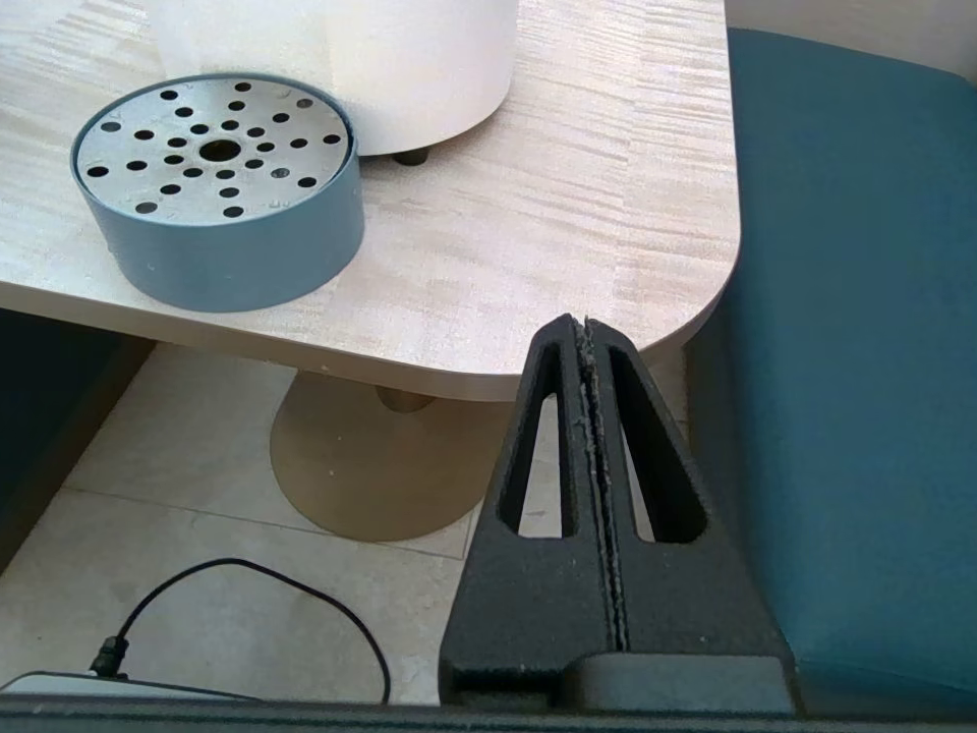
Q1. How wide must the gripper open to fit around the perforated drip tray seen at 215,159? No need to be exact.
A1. ~11cm

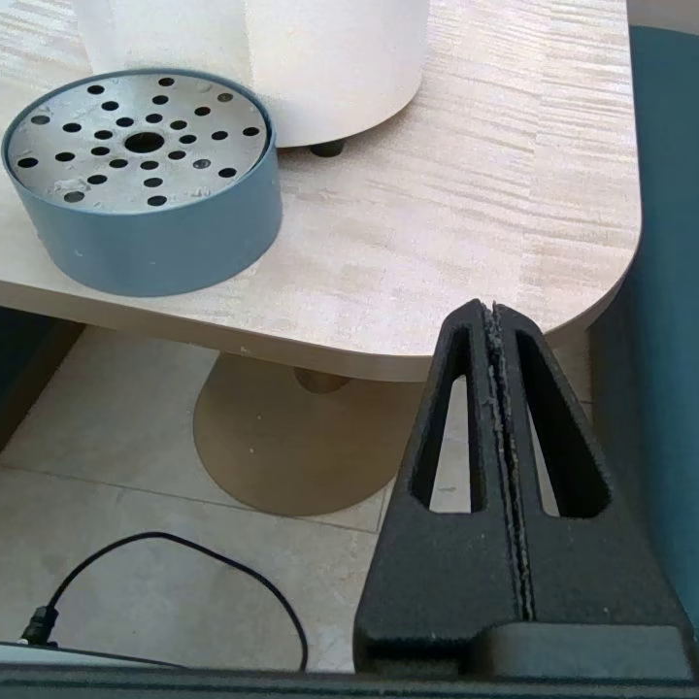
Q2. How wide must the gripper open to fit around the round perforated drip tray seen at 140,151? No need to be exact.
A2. ~11cm

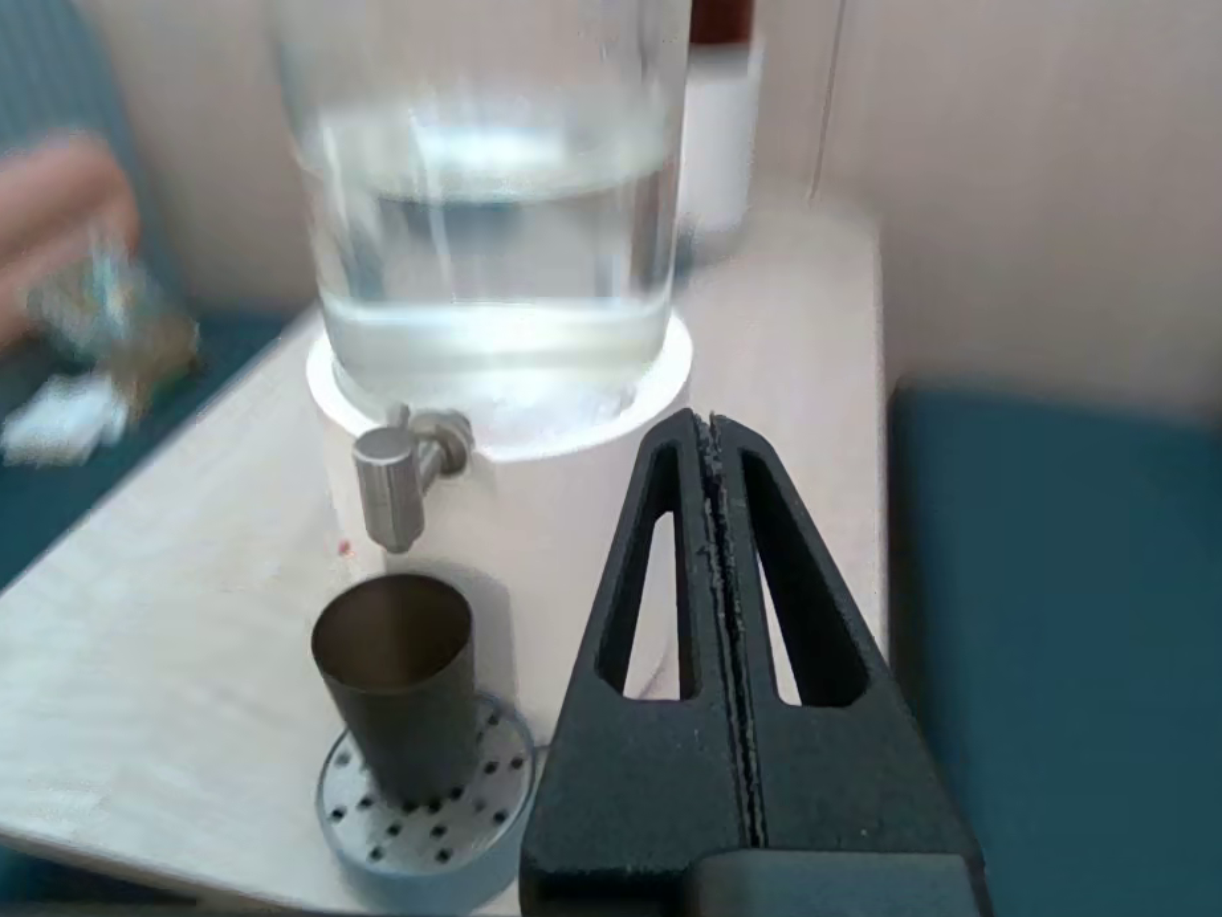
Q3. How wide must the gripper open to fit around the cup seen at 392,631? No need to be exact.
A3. ~7cm

